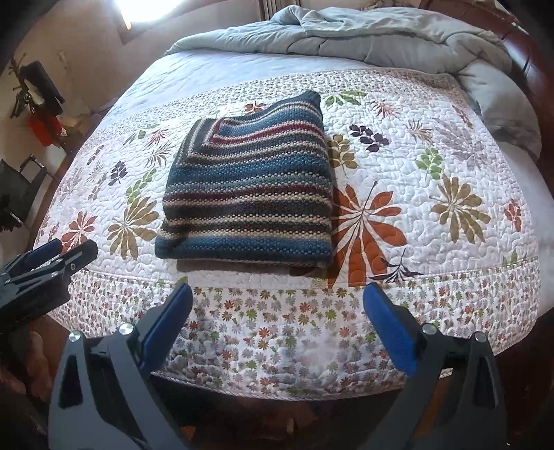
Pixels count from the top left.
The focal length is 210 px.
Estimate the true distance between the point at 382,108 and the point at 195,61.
About 1032mm, straight-line.

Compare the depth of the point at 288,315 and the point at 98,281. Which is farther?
the point at 98,281

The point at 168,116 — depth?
Close to 551mm.

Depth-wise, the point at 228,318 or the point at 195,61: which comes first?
Should be the point at 228,318.

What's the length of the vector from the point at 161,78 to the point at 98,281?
Roughly 1060mm.

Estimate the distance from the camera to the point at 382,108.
Roughly 406mm from the viewpoint.

